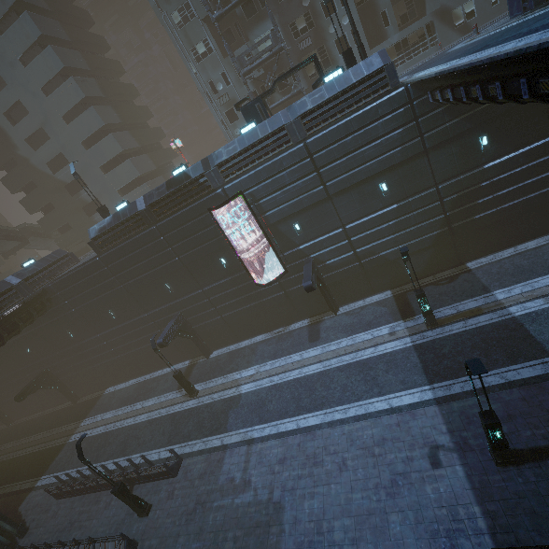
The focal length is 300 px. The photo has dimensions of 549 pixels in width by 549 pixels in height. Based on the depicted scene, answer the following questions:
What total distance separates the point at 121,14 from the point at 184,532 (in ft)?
247

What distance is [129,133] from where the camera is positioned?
35.4m

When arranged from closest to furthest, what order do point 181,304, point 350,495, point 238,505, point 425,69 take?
point 350,495, point 238,505, point 425,69, point 181,304

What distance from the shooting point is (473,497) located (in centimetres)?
1042

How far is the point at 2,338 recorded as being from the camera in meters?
22.2

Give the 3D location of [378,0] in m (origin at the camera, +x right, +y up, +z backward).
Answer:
(9.10, 24.04, -25.73)

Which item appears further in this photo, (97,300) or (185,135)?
(185,135)

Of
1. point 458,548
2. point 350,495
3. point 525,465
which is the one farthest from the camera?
point 350,495

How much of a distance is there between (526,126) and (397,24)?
17840mm

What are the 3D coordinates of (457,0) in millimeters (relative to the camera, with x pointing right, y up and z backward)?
(15013, 22472, -24063)

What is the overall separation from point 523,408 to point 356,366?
765 centimetres

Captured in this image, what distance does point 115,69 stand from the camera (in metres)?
37.7

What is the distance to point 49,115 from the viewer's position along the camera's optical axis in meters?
32.4

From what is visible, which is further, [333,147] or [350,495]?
[333,147]

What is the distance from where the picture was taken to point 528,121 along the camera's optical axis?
16.0 metres

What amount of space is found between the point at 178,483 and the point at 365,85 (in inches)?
963

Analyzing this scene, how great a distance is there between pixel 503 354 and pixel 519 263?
7.14m

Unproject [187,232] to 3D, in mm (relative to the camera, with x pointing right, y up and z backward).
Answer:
(-6310, 3078, -21470)

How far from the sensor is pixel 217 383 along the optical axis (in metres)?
23.0

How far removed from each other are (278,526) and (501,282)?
17.1m

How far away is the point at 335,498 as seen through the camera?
12521 millimetres

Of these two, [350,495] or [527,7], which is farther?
[527,7]

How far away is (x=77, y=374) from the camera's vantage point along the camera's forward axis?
3102cm
